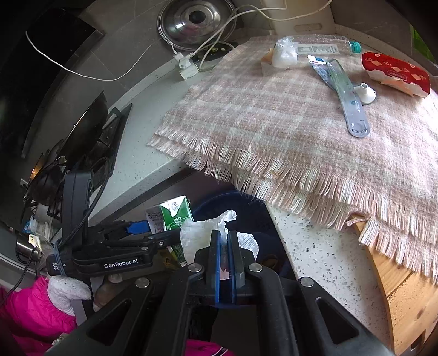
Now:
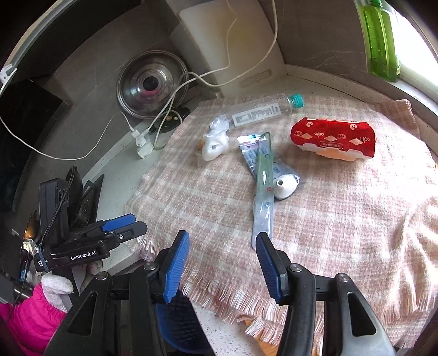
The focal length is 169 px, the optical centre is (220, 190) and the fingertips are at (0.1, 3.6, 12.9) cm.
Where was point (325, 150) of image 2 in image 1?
[391, 79]
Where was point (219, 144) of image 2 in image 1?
[290, 56]
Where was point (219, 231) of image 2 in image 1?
[306, 121]
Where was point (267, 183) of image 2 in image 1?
[348, 88]
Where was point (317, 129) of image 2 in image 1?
[384, 60]
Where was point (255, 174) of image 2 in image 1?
[331, 84]
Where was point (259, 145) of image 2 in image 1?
[328, 66]
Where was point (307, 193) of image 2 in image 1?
[384, 105]
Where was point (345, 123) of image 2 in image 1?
[405, 62]
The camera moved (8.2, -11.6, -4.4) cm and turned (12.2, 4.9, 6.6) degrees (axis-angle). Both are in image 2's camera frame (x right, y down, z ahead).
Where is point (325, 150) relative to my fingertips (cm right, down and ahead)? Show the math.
Match in image 1: (391, 79)
Lens distortion: too large to triangulate
Estimated depth ≈ 21.2 cm
Right of the camera ≈ 15.6 cm
Down from the camera ≈ -5.9 cm
Offset = (right, down, depth) - fingertips = (15.6, -5.9, 21.2) - (0.1, 3.6, 12.9) = (15.5, -9.5, 8.3) cm
Would the fingertips close on that exact spot? no
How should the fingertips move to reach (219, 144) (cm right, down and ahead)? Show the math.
Match in image 1: (290, 56)
Lens distortion: too large to triangulate
Estimated depth ≈ 30.9 cm
Right of the camera = (x - centre x) * depth / focal length = (219 - 220) * 30.9 / 169 = -0.2 cm
Down from the camera = (y - centre y) * depth / focal length = (144 - 190) * 30.9 / 169 = -8.4 cm
Offset = (right, down, depth) - fingertips = (-0.2, -8.4, 30.9) - (0.1, 3.6, 12.9) = (-0.3, -12.0, 18.0) cm
Would the fingertips close on that exact spot? no
